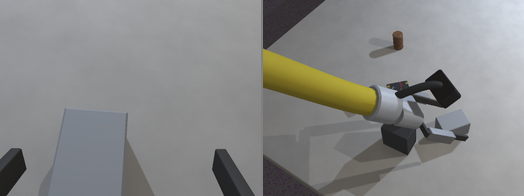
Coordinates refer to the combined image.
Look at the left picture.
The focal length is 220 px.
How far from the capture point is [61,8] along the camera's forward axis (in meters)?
0.25

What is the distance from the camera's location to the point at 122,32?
240 millimetres

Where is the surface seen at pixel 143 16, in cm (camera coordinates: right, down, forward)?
(1.6, -9.5, 25.6)

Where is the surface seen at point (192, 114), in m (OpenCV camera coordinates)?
(0.058, 0.015, 0.196)

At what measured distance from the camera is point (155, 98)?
0.20 meters

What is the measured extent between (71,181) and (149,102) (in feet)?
0.33

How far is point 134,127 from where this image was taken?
185 mm

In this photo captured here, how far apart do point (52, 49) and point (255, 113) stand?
0.682ft

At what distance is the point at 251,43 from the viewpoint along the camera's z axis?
249mm

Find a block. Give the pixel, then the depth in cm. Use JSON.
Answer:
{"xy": [88, 165], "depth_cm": 12.6}

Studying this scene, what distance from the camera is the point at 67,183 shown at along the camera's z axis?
120mm

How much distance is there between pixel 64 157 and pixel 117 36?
5.95 inches

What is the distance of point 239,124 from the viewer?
194 millimetres

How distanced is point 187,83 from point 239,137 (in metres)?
0.07

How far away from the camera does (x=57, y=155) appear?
127 mm
